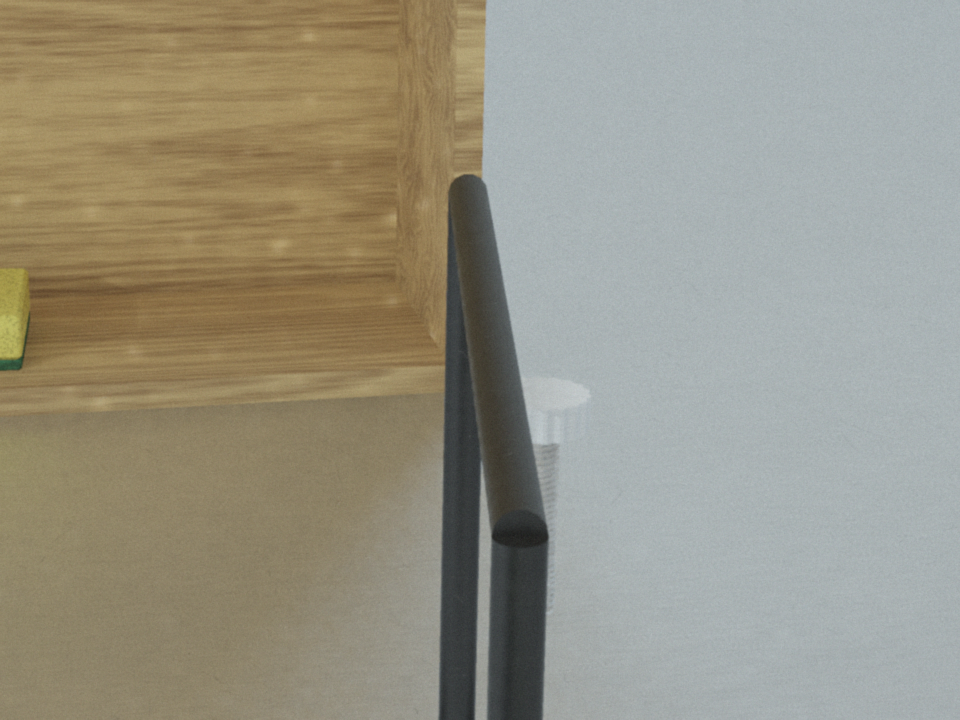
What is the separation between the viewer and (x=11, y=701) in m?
1.07

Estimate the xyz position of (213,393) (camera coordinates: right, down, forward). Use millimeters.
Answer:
(-141, 18, 1403)

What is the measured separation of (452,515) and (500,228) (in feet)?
2.58

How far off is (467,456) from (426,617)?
0.712 feet

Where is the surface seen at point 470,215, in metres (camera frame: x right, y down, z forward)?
(-0.003, -0.048, 0.876)

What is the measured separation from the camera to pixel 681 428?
1.39m

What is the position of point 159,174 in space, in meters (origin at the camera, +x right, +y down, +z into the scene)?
(-0.183, -0.106, 1.516)

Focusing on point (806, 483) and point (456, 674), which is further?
point (806, 483)

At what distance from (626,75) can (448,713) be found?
1246 millimetres

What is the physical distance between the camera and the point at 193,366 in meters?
1.42

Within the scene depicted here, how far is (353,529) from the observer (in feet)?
4.09

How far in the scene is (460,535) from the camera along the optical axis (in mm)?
963

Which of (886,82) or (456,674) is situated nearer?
(456,674)

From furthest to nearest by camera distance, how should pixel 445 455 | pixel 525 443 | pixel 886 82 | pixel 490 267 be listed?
pixel 886 82
pixel 445 455
pixel 490 267
pixel 525 443

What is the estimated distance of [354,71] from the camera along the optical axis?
1.52 meters

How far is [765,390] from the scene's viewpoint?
4.744ft

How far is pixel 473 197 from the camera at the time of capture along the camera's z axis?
2.944ft

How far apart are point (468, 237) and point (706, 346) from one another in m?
0.68

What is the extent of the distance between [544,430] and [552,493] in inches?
1.03

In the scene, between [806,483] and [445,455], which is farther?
[806,483]

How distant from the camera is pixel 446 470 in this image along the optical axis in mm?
958

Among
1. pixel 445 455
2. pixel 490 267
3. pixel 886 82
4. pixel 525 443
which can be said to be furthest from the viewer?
pixel 886 82

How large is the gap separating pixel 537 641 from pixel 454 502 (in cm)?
32.2
